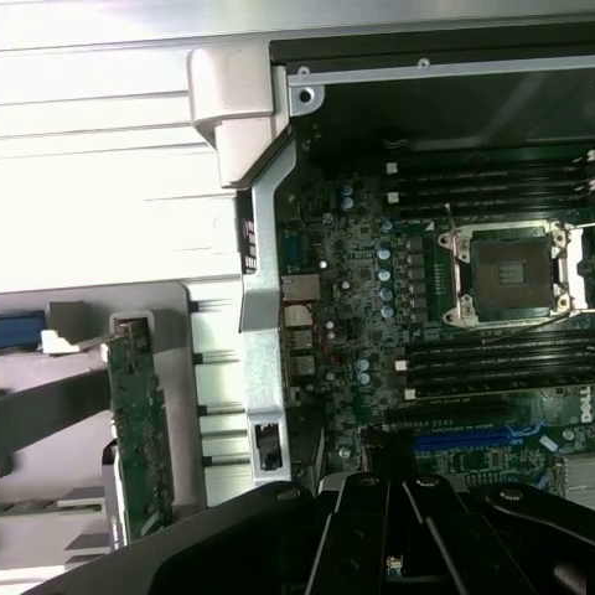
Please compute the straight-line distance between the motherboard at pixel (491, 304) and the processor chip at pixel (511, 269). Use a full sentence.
Between the motherboard at pixel (491, 304) and the processor chip at pixel (511, 269), the distance is 3 centimetres.
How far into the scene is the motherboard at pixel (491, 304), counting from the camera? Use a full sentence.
From the lens, the motherboard at pixel (491, 304) is about 35 centimetres away.
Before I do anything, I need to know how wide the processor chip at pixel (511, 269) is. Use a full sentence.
The processor chip at pixel (511, 269) is approximately 6 centimetres in width.
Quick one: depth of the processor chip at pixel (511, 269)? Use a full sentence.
Relative to the camera, the processor chip at pixel (511, 269) sits at a depth of 35 centimetres.
